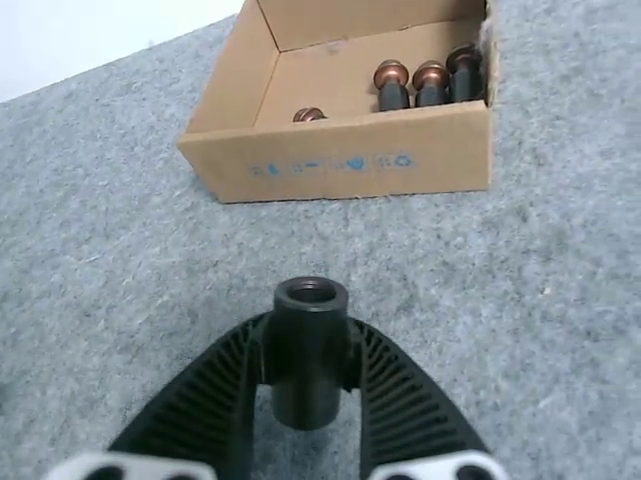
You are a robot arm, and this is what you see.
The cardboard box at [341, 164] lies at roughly 0.221 meters from the camera.
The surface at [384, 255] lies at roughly 0.216 meters from the camera.
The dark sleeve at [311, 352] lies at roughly 0.113 meters from the camera.
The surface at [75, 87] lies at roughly 0.435 meters from the camera.
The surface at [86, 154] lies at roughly 0.359 meters from the camera.
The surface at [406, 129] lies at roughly 0.194 meters from the camera.
